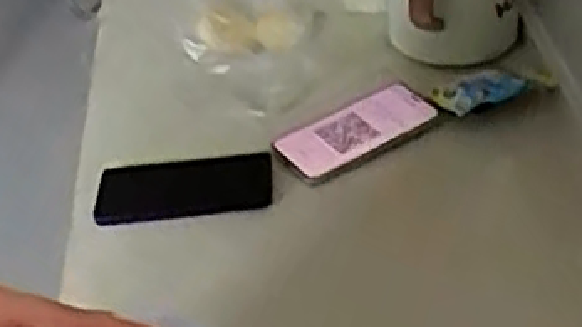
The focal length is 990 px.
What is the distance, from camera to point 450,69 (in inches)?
38.19

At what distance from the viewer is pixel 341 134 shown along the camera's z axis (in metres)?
0.918

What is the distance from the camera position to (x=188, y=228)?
0.916 metres

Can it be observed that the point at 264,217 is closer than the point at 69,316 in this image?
No

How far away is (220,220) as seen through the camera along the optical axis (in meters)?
0.917

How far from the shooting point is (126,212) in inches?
35.16

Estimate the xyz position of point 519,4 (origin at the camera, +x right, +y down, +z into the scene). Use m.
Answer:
(0.218, -0.153, 0.929)

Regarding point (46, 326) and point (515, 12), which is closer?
point (46, 326)

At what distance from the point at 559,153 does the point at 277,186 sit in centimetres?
25.3

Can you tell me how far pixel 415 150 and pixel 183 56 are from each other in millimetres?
265

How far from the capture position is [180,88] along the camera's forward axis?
102.1 cm

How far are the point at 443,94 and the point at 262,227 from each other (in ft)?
0.695

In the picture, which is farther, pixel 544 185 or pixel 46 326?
pixel 544 185

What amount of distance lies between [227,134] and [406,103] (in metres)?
0.175

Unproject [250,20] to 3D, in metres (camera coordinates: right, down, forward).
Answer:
(-0.040, -0.144, 1.010)

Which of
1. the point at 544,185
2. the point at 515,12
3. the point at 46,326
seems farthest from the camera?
the point at 515,12

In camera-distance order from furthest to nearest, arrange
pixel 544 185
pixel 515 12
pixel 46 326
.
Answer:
1. pixel 515 12
2. pixel 544 185
3. pixel 46 326

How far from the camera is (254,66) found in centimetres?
101.4

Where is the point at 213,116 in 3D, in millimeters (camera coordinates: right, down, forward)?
(-73, -46, 977)

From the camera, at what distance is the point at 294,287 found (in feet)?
2.939

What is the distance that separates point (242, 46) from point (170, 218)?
217 mm

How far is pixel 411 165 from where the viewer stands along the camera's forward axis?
909 mm

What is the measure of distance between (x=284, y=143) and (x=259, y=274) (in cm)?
12.1
